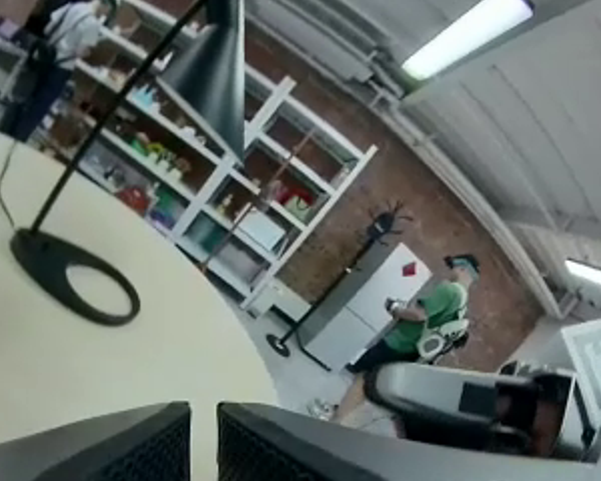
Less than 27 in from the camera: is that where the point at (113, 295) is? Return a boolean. True
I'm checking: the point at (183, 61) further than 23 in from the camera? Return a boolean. False
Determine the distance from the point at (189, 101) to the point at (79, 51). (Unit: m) The segment joining the point at (189, 101) and the point at (79, 51) has a length of 2.569 m.
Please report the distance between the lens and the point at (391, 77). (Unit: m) From where the picture was taken, the point at (391, 77) is about 2.947 m away.
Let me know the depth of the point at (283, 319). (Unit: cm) The point at (283, 319) is at a depth of 352.5 cm.
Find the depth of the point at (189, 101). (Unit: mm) Looking through the camera, the point at (189, 101) is about 293 mm away.
